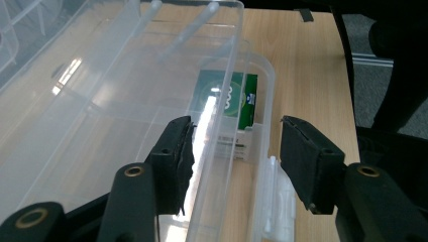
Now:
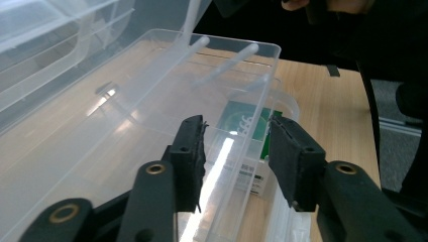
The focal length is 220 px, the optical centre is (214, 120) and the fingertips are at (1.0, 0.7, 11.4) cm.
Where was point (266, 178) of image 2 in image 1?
[250, 146]
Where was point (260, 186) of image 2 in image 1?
[244, 152]
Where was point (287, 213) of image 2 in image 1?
[272, 174]
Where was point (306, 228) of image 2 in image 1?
[291, 187]
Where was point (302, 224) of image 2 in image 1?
[287, 184]
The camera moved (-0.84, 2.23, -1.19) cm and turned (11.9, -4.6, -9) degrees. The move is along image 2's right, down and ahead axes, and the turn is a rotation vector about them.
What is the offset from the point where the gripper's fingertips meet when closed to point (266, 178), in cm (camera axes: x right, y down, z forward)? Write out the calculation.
In image 1: (250, 146)
Lens distortion: small
With the camera's turn undone = (250, 146) rotated by (-11.9, 4.6, 9) degrees = (262, 202)
Shift in y = 202 - 178 = 24 px
Pixels from centre = 202 - 120 = 82 px
Depth = (focal length * move down - pixels from centre * move ahead) / shift = (220 * 2.23 - 82 * (-1.19)) / 24 = (490.6 - (-97.58)) / 24 = 588.18 / 24 = 24.5 cm
Right of the camera ≈ 5.9 cm
Down from the camera ≈ 6.6 cm
From the fingertips = (right, down, depth) - fingertips = (5.9, 6.6, 24.5) - (1.0, 0.7, 11.4) = (4.9, 5.9, 13.1) cm
Between the fingers? no
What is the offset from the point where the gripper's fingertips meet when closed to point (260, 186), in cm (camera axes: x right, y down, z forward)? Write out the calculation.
In image 1: (244, 152)
Lens distortion: small
With the camera's turn undone = (244, 152) rotated by (-11.9, 4.6, 9) degrees = (255, 208)
Shift in y = 208 - 186 = 22 px
Pixels from centre = 208 - 120 = 88 px
Depth = (focal length * move down - pixels from centre * move ahead) / shift = (220 * 2.23 - 88 * (-1.19)) / 22 = (490.6 - (-104.72)) / 22 = 595.32 / 22 = 27.1 cm
Right of the camera = (x - centre x) * depth / focal length = (260 - 214) * 27.1 / 220 = 5.7 cm
Down from the camera = (y - centre y) * depth / focal length = (186 - 120) * 27.1 / 220 = 8.1 cm
From the fingertips = (right, down, depth) - fingertips = (5.7, 8.1, 27.1) - (1.0, 0.7, 11.4) = (4.7, 7.4, 15.7) cm
Between the fingers? no
